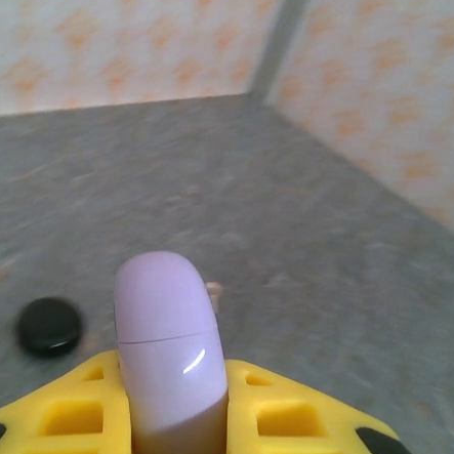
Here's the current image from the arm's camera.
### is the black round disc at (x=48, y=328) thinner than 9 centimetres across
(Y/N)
Y

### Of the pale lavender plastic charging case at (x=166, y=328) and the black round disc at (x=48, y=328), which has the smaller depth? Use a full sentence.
Between the pale lavender plastic charging case at (x=166, y=328) and the black round disc at (x=48, y=328), the one that comes first in depth is the pale lavender plastic charging case.

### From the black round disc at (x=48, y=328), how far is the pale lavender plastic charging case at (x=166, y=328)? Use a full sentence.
The distance of the black round disc at (x=48, y=328) from the pale lavender plastic charging case at (x=166, y=328) is about 239 millimetres.

